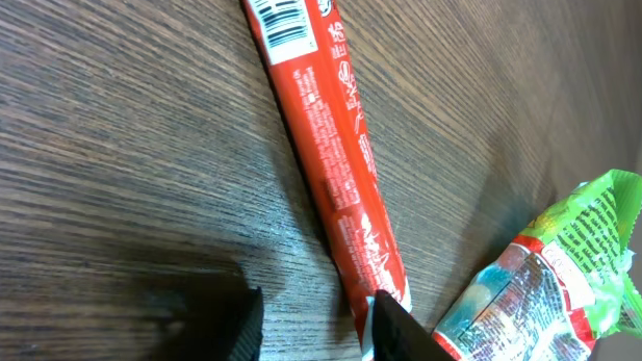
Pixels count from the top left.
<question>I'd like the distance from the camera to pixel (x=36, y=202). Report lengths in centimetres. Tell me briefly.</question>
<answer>About 6.3 cm.</answer>
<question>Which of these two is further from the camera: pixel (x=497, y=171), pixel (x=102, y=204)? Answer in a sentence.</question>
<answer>Pixel (x=497, y=171), it's more distant.</answer>
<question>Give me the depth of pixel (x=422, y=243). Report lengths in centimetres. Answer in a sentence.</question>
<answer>It's roughly 15.5 cm from the lens.</answer>
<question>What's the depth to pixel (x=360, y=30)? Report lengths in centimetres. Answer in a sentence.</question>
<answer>I'd say 11.4 cm.</answer>
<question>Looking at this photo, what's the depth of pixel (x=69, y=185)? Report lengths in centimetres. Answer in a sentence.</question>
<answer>Its depth is about 6.6 cm.</answer>
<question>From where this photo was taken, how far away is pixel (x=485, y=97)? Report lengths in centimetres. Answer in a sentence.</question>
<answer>Its depth is about 18.0 cm.</answer>
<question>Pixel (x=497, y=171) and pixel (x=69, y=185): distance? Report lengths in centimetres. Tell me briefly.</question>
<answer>Close to 20.6 cm.</answer>
